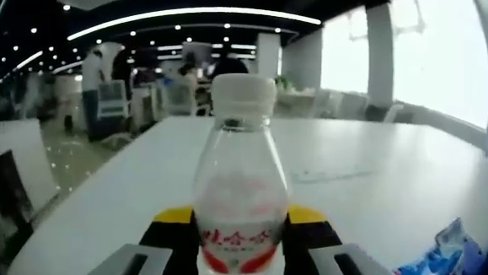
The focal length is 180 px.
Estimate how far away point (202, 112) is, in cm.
241.4
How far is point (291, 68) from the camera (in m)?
5.679
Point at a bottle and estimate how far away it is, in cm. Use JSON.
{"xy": [241, 193], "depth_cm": 8.0}
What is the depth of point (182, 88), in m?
2.119
